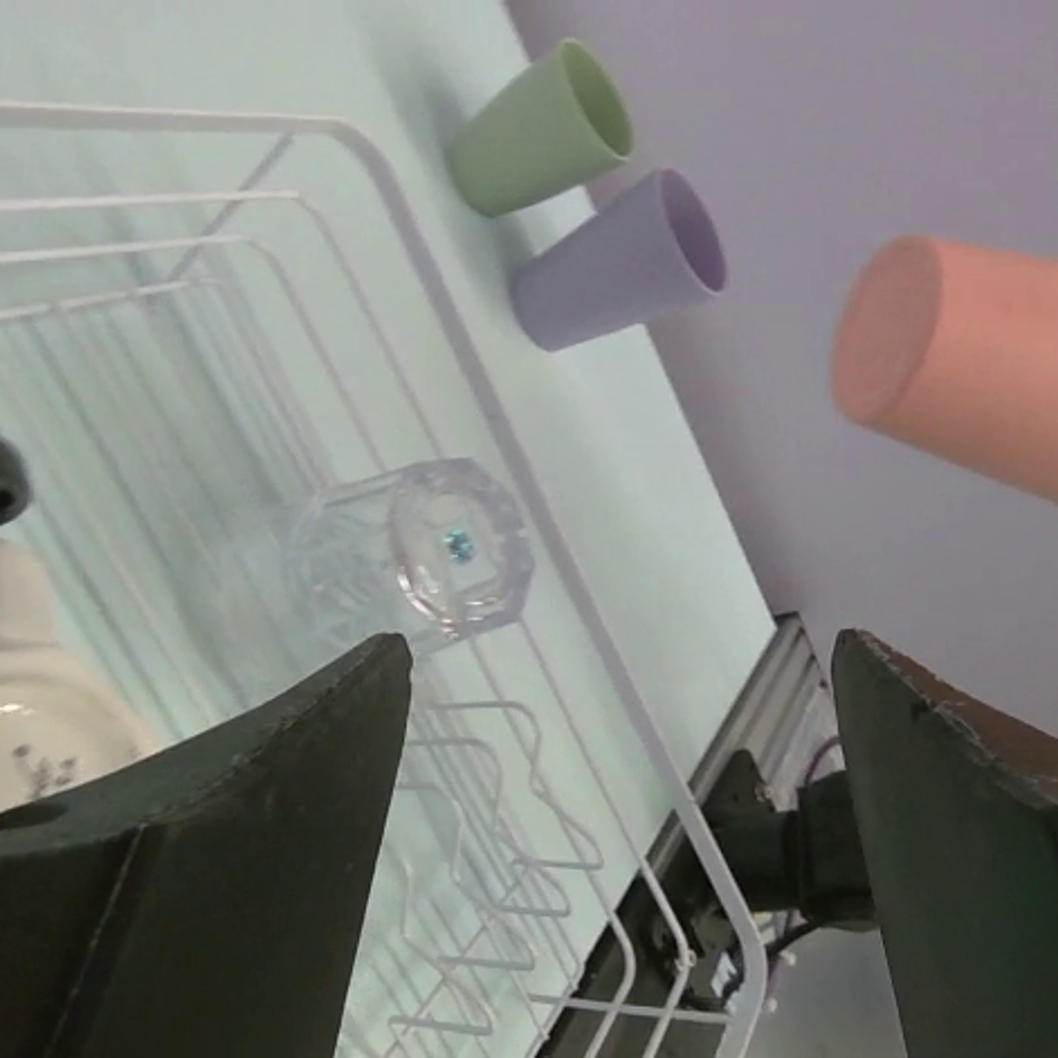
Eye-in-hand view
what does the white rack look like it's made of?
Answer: coated metal wire
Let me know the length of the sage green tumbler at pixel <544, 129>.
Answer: 121mm
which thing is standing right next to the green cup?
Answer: a purple cup
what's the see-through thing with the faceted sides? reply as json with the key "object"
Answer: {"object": "drinking glass"}
